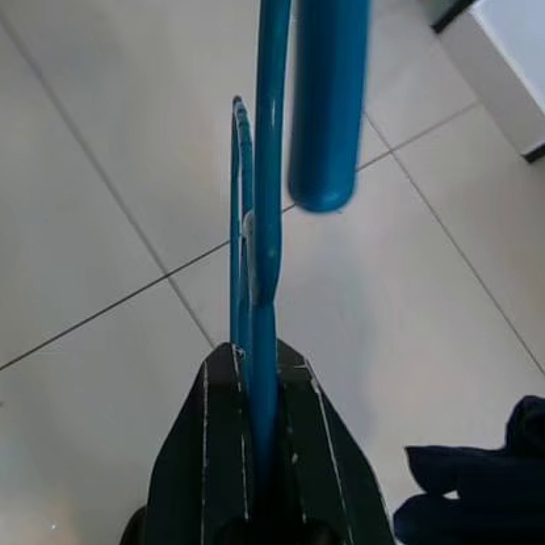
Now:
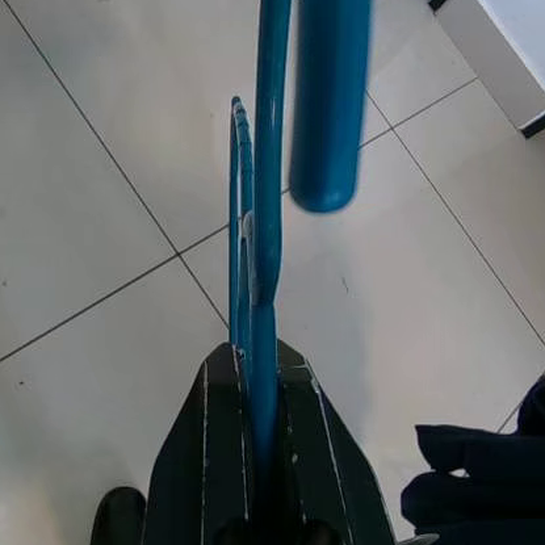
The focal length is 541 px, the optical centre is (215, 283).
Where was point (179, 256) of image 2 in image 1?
[167, 278]
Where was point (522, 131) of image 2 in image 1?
[524, 157]
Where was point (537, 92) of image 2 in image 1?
[541, 118]
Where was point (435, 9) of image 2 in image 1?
[437, 32]
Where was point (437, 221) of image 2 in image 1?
[436, 246]
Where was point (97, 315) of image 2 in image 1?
[82, 336]
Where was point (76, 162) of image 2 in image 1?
[67, 179]
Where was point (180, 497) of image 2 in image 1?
on the gripper
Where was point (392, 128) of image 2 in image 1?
[390, 150]
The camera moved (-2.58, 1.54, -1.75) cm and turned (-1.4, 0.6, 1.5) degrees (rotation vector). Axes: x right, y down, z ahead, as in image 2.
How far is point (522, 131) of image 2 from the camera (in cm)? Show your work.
Same point in image 1: (524, 157)
Lens distortion: small
Corrected for the turn = (524, 157) rotated by (1.4, -0.6, -1.5) degrees = (515, 136)
Parallax in x = 515 − 522 = -7 px, too small to triangulate
Depth by eye ≈ 129.7 cm
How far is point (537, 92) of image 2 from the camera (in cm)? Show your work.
Same point in image 1: (541, 118)
Lens distortion: small
Corrected for the turn = (541, 118) rotated by (1.4, -0.6, -1.5) degrees = (531, 96)
Parallax in x = 531 − 537 = -6 px, too small to triangulate
Depth by eye ≈ 122.9 cm
